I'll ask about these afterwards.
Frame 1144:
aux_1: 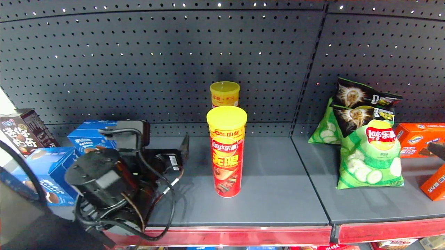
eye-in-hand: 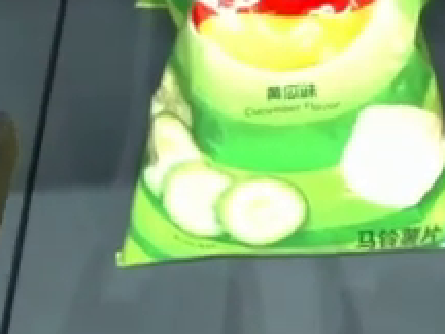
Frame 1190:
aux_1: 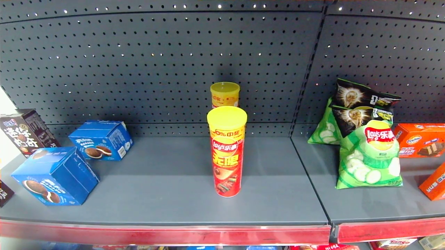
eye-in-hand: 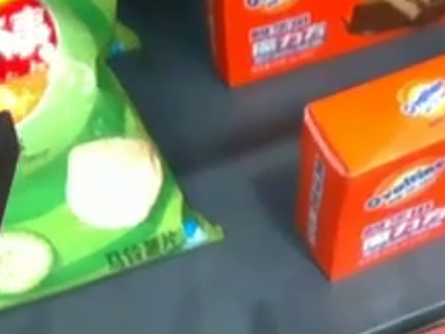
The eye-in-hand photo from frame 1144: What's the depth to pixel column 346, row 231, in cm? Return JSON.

{"value_cm": 29.4}

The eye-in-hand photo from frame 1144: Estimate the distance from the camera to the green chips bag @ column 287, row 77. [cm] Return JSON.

{"value_cm": 25.7}

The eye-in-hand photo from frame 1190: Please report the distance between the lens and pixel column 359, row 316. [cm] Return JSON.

{"value_cm": 34.2}

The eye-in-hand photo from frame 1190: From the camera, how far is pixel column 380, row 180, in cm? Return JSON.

{"value_cm": 28.5}

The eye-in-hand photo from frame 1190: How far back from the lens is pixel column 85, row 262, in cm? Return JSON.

{"value_cm": 33.3}

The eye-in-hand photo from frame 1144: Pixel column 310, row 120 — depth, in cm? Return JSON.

{"value_cm": 26.6}

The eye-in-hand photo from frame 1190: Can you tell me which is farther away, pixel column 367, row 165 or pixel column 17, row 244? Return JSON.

{"value": "pixel column 17, row 244"}

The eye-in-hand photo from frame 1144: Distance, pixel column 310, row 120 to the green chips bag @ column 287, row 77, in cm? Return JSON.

{"value_cm": 2.1}

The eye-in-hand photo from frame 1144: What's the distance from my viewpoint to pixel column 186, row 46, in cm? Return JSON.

{"value_cm": 26.2}

